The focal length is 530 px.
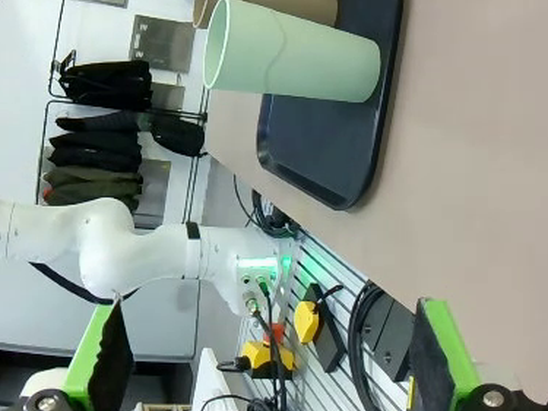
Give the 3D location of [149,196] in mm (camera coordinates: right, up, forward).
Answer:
(-1087, 70, 4569)

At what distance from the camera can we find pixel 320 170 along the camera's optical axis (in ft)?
1.988

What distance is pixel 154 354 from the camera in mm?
4717

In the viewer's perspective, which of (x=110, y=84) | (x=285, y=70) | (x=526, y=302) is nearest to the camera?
(x=526, y=302)

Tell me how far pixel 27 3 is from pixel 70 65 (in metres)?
0.679

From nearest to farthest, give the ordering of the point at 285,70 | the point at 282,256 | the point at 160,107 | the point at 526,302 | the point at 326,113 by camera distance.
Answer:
the point at 526,302 < the point at 285,70 < the point at 326,113 < the point at 282,256 < the point at 160,107

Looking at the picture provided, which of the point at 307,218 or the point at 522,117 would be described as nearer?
the point at 522,117

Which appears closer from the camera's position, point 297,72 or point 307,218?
point 297,72

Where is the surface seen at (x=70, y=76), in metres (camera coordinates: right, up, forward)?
(-1.607, 1.003, 3.901)

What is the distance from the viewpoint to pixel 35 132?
4.083m

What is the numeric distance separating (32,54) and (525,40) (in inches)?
171.93

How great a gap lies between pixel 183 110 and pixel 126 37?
80.6cm

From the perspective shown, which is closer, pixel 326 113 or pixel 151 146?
pixel 326 113

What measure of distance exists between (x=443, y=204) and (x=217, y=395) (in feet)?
3.061

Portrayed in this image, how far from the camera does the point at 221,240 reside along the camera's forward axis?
103.2cm

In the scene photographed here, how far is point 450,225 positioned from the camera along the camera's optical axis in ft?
1.286

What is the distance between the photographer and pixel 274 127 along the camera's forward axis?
0.759 m

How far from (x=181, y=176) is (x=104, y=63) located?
120.3 cm

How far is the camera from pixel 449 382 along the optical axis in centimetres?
10.9

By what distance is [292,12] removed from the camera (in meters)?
0.567

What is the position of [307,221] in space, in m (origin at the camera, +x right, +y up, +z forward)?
(0.040, -0.019, 0.631)

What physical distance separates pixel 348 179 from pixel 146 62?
388.7cm

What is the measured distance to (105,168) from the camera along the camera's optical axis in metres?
4.155
